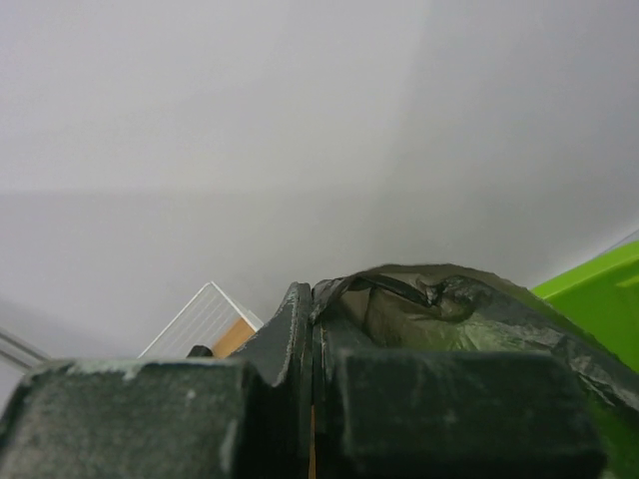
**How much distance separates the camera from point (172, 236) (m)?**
0.626 metres

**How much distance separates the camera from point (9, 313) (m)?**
0.649 metres

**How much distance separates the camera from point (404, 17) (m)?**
0.526 metres

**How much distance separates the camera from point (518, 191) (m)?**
0.670 metres

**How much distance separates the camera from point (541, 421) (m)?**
0.031 metres

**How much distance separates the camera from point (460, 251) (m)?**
0.712 metres

